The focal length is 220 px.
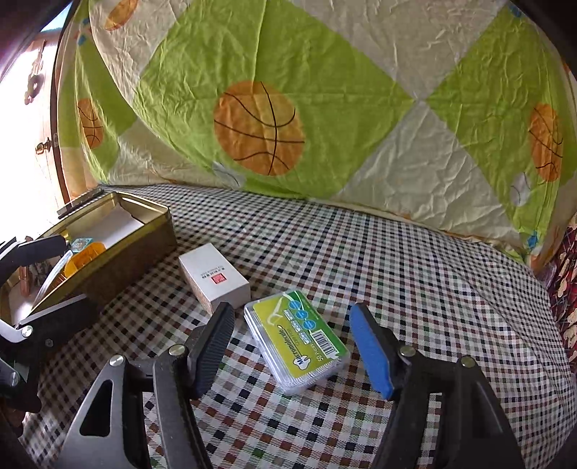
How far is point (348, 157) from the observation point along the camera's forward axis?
0.983 ft

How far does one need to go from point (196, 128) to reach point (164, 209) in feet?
0.589

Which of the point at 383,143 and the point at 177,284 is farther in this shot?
the point at 383,143

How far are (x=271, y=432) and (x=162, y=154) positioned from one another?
496 mm

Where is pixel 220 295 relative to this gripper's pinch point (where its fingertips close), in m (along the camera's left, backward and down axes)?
(0.058, -0.040, 0.001)

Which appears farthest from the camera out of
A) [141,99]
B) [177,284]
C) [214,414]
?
[141,99]

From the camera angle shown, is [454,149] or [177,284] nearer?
[177,284]

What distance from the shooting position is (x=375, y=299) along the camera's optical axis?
0.206 m

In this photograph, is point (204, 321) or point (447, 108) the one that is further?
point (447, 108)

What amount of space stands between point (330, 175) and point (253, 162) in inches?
4.90

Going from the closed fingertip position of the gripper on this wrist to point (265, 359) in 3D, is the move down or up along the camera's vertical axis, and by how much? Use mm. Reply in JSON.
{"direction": "down", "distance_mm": 41}

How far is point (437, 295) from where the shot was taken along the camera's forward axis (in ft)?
0.700

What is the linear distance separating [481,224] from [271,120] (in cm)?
39.7

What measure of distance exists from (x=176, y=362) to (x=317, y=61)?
351mm

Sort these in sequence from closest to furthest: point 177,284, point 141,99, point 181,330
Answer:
1. point 181,330
2. point 177,284
3. point 141,99

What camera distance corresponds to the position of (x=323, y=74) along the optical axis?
0.237 m

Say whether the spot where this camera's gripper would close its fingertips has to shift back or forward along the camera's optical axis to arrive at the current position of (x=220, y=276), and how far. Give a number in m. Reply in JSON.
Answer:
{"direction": "forward", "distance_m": 0.058}

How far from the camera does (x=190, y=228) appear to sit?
29.7 cm

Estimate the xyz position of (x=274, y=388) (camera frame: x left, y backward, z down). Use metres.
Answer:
(0.011, -0.133, 0.098)

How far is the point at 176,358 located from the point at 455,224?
0.411 meters

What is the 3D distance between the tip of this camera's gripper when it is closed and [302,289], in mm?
89

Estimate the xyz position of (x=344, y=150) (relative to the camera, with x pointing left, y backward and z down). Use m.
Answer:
(-0.079, -0.296, -0.142)

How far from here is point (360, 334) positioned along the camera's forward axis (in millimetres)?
96

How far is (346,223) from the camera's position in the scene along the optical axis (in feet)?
1.086

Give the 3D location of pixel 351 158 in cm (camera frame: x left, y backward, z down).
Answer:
(-8.9, -29.9, -13.3)

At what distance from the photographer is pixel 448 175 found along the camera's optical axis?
0.268m

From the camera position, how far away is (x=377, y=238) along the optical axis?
0.301 meters
